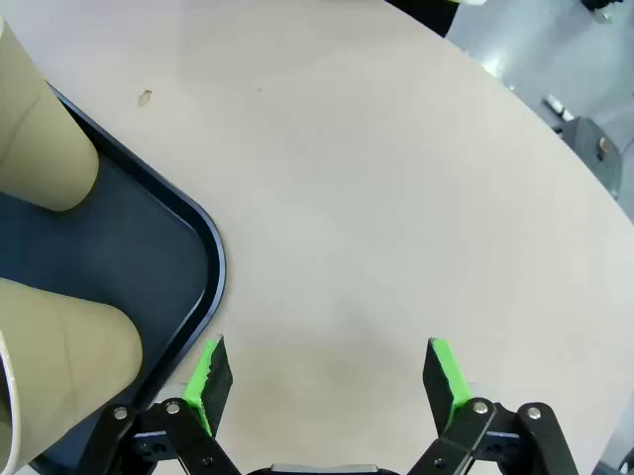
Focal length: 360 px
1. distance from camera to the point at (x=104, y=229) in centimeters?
23.5
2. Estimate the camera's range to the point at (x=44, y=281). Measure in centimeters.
22.2
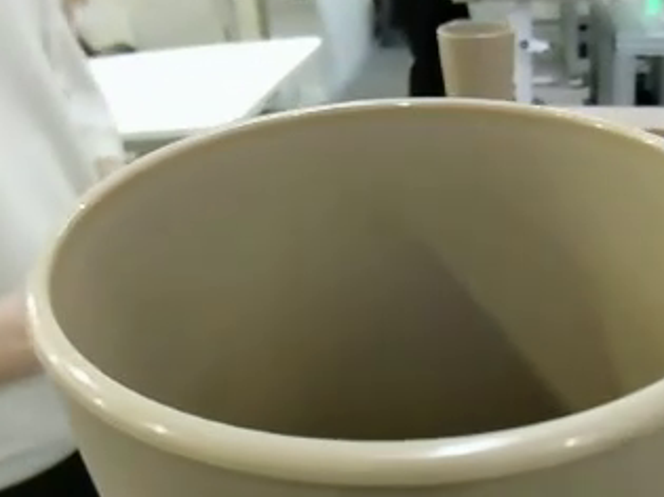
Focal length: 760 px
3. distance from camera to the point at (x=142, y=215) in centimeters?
9.9
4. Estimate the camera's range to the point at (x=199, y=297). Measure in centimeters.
10.9
